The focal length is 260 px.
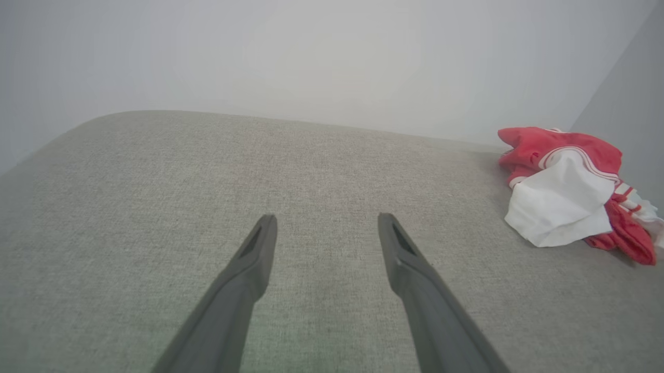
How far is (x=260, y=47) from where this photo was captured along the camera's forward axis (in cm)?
46.1

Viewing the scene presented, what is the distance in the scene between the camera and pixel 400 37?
480mm

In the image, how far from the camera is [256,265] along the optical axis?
0.250ft

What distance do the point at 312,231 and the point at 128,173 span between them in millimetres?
185

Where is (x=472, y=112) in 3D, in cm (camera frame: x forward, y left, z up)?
(58.8, -33.2, 15.7)

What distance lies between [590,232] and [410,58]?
1.382 ft

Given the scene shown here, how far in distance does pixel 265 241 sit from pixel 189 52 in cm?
50.0

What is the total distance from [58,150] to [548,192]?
49.8 cm

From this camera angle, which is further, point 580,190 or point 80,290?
point 580,190

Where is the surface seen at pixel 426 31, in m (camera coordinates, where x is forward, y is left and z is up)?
(0.479, -0.183, 0.284)

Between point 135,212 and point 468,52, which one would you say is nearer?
point 135,212

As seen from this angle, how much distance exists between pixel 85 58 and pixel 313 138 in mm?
465

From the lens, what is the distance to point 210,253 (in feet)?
0.565

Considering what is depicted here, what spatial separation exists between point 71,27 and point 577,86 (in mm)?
1047

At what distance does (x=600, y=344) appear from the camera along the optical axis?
15.4 centimetres

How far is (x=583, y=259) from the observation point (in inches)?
8.21

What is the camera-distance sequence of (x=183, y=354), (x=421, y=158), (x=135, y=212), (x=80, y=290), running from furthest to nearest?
(x=421, y=158) > (x=135, y=212) > (x=80, y=290) > (x=183, y=354)

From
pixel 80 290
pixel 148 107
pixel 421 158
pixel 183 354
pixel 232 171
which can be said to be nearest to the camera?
pixel 183 354

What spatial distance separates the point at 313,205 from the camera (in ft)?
0.717

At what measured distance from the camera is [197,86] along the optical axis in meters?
0.485

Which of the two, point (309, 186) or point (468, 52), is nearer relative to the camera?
point (309, 186)

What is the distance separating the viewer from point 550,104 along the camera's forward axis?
1.963 feet

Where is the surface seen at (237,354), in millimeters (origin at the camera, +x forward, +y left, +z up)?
(64, 24, -45)
